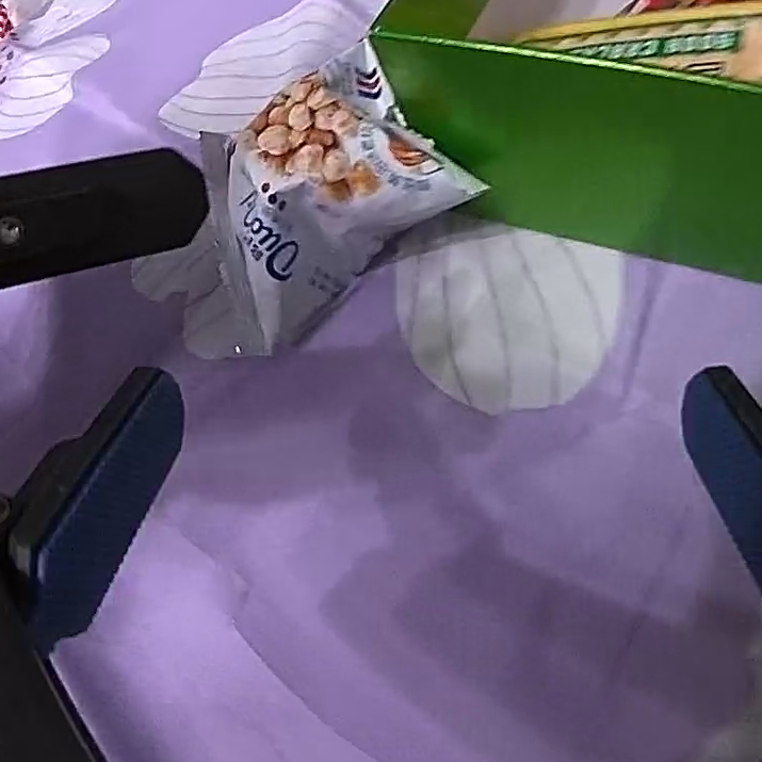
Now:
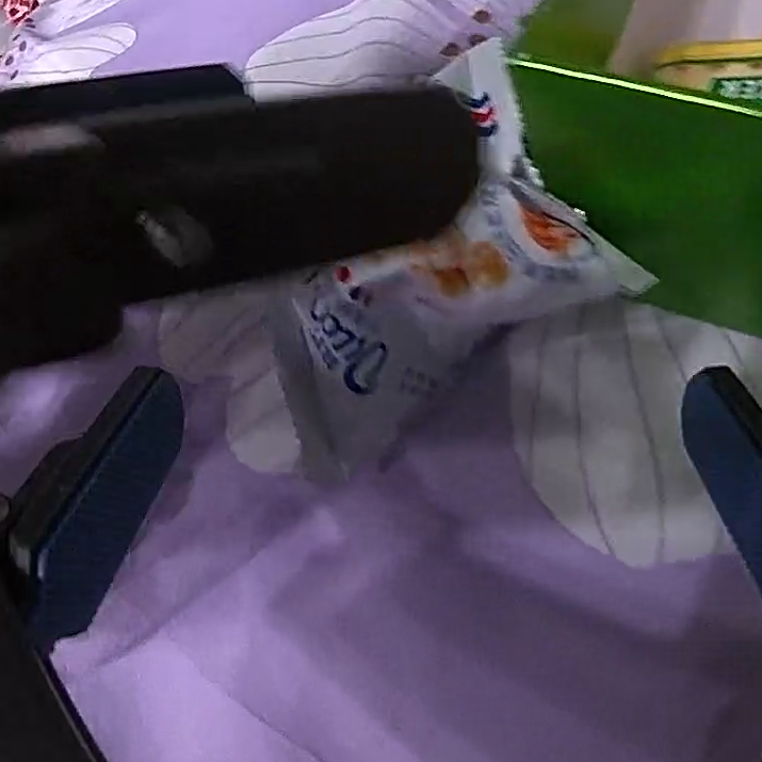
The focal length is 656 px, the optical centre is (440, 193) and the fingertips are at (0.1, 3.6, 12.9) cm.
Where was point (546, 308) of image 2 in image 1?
[408, 211]
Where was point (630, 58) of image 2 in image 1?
[490, 37]
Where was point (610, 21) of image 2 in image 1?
[466, 7]
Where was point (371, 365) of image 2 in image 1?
[286, 257]
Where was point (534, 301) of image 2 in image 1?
[398, 204]
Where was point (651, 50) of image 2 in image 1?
[513, 32]
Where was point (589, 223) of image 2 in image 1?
[437, 148]
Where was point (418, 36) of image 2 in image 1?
[337, 35]
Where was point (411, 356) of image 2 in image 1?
[317, 256]
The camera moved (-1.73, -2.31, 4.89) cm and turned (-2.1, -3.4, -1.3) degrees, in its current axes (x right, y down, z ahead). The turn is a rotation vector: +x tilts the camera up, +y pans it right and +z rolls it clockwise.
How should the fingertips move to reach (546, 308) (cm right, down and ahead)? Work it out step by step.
In image 1: (408, 211)
Lens distortion: small
With the camera's turn undone = (408, 211) rotated by (2.1, 3.4, 1.3) degrees = (447, 187)
Shift in y = 187 - 308 = -121 px
Pixels from centre = 187 - 193 = -6 px
Depth = (focal length * move down - pixels from centre * move ahead) / shift = (656 * (-2.31) - (-6) * 4.89) / (-121) = (-1515.36 - (-29.34)) / (-121) = -1486.02 / (-121) = 12.3 cm
Right of the camera = (x - centre x) * depth / focal length = (546 - 440) * 12.3 / 656 = 2.0 cm
Down from the camera = (y - centre y) * depth / focal length = (308 - 193) * 12.3 / 656 = 2.2 cm
From the fingertips = (right, down, depth) - fingertips = (2.0, 2.2, 12.3) - (0.1, 3.6, 12.9) = (1.9, -1.4, -0.6) cm
Would the fingertips close on that exact spot? maybe
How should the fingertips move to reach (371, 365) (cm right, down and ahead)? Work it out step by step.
In image 1: (286, 257)
Lens distortion: small
With the camera's turn undone = (286, 257) rotated by (2.1, 3.4, 1.3) degrees = (326, 229)
Shift in y = 229 - 365 = -136 px
Pixels from centre = 229 - 193 = 36 px
Depth = (focal length * move down - pixels from centre * move ahead) / shift = (656 * (-2.31) - 36 * 4.89) / (-136) = (-1515.36 - 176.04) / (-136) = -1691.4 / (-136) = 12.4 cm
Right of the camera = (x - centre x) * depth / focal length = (371 - 440) * 12.4 / 656 = -1.3 cm
Down from the camera = (y - centre y) * depth / focal length = (365 - 193) * 12.4 / 656 = 3.3 cm
From the fingertips = (right, down, depth) - fingertips = (-1.3, 3.3, 12.4) - (0.1, 3.6, 12.9) = (-1.4, -0.3, -0.5) cm
Would the fingertips close on that exact spot? yes
